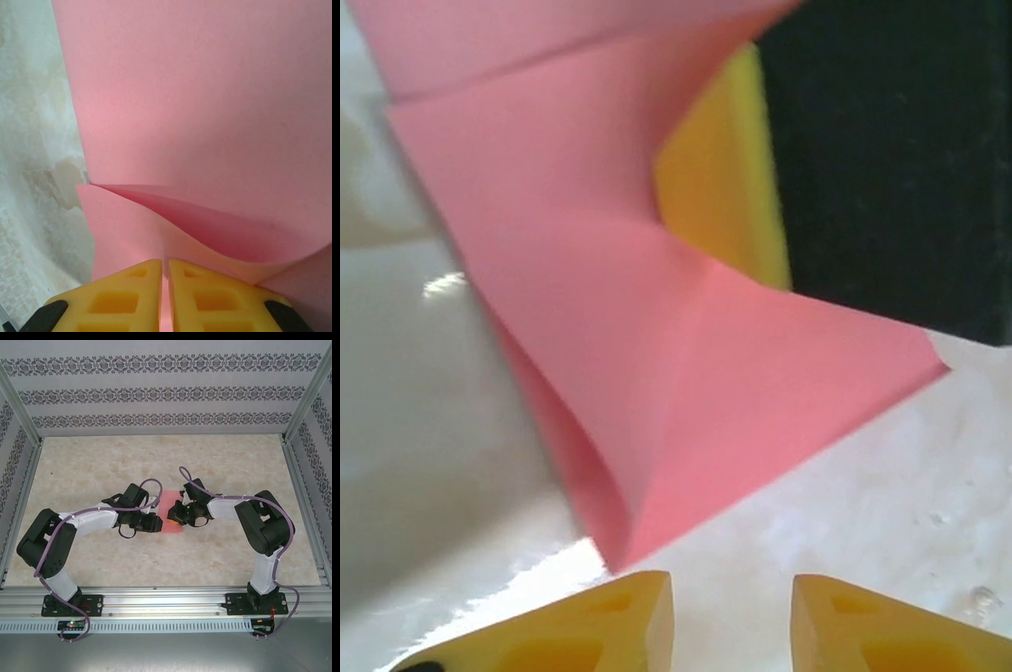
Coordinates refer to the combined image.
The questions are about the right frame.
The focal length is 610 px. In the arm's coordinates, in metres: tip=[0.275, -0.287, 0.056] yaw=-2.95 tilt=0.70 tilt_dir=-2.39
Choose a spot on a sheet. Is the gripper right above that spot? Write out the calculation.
Sheet: at (692, 358)
Going straight down, the gripper lands at: (616, 525)
Error right in the picture ≈ 0.018 m
Error up in the picture ≈ 0.034 m
Picture right, in the arm's axes = (cos(yaw), sin(yaw)) = (cos(-2.95), sin(-2.95)) = (-0.982, -0.190)
Picture up, in the arm's axes = (-sin(yaw), cos(yaw)) = (0.190, -0.982)
Move = error right · picture right + error up · picture up = 0.018 · (-0.982, -0.190) + 0.034 · (0.190, -0.982) = (-0.011, -0.037) m
Goal = tip + move = (0.275, -0.287) + (-0.011, -0.037) = (0.264, -0.324) m
Distance to move = √((-0.011)² + (-0.037)²) = 0.039 m
Lined up (within 0.02 m)? 0.039 ≥ 0.02, so no
